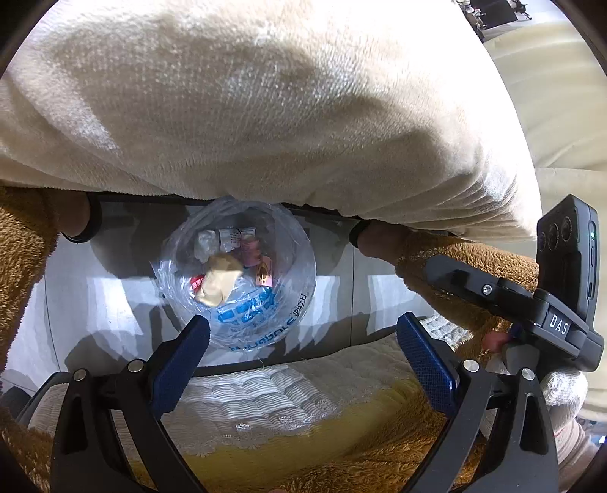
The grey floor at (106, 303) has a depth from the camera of 0.336 m.
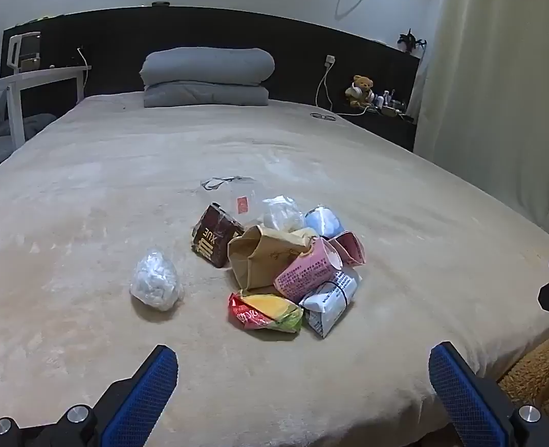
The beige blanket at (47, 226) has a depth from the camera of 0.355 m.
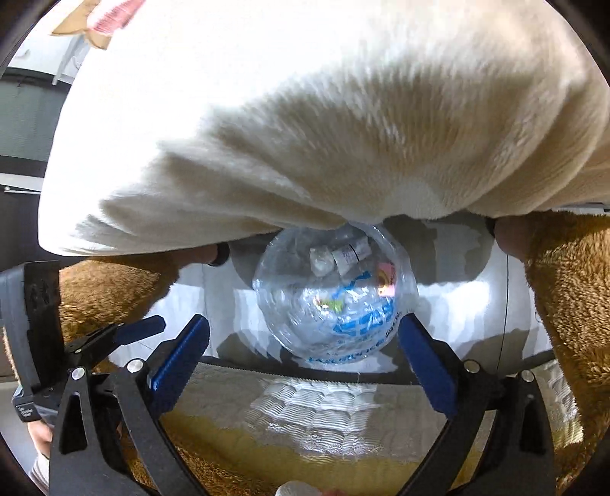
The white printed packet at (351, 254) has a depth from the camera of 0.450 m.
